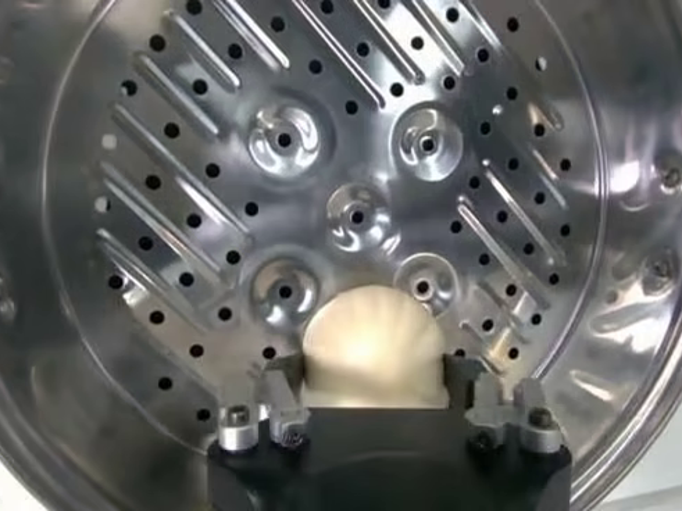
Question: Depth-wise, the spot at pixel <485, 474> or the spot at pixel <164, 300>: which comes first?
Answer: The spot at pixel <485, 474>.

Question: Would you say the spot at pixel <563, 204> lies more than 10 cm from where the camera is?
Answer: Yes.

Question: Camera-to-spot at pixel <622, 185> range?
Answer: 23.9 cm.

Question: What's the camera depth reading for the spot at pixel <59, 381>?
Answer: 18.0 cm.

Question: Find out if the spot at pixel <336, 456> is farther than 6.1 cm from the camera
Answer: Yes.

